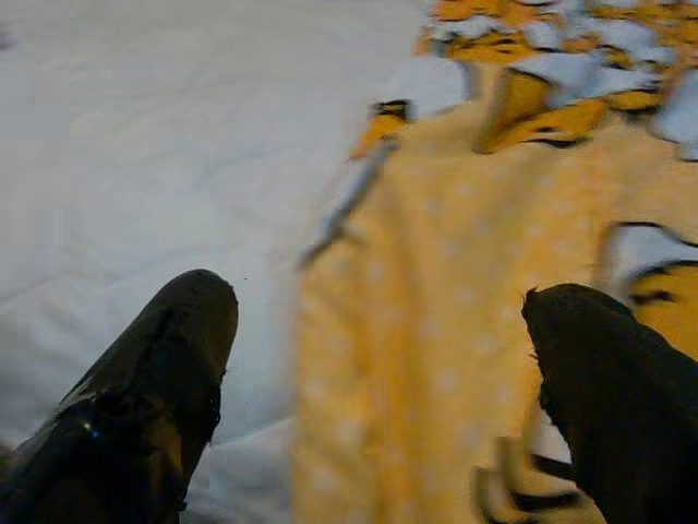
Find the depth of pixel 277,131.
around 38.3 centimeters

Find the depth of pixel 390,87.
around 36.4 centimeters

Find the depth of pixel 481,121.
around 30.5 centimeters

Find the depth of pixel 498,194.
around 26.4 centimeters

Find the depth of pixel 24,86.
around 43.3 centimeters

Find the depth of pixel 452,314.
around 22.2 centimeters

